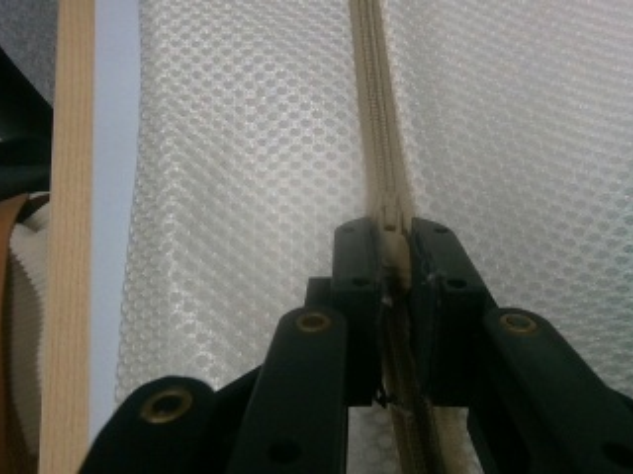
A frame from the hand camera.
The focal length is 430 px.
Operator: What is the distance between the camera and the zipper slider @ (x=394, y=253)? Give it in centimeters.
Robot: roughly 9.7 cm
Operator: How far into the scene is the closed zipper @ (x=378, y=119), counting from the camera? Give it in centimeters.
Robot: roughly 11.3 cm
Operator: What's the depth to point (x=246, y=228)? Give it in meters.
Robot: roughly 0.124 m
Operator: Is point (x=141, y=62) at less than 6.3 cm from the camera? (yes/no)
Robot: no
